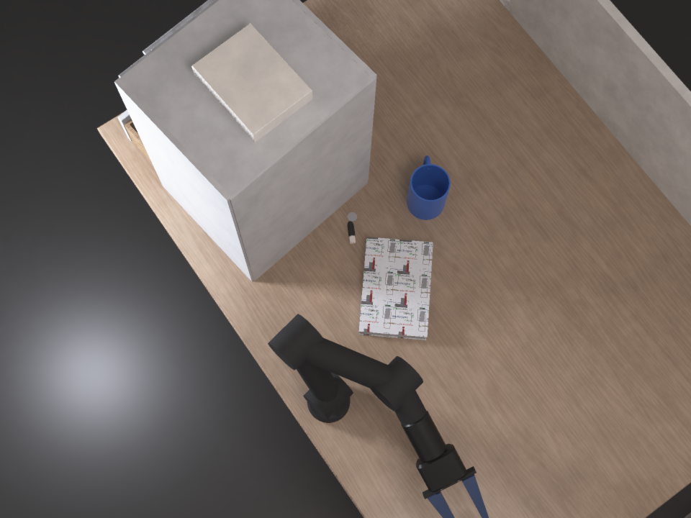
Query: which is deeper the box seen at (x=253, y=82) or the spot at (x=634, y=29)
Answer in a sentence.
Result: The spot at (x=634, y=29) lies farther out.
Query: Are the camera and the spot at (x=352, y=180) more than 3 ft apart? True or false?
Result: True.
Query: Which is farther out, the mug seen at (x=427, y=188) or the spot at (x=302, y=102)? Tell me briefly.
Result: The mug seen at (x=427, y=188).
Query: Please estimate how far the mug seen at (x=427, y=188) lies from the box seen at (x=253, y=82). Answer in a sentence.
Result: They're about 2.0 ft apart.
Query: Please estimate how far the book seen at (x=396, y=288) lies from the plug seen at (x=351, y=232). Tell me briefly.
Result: roughly 0.5 ft
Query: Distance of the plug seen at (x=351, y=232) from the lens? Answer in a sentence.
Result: I'd estimate 6.8 ft.
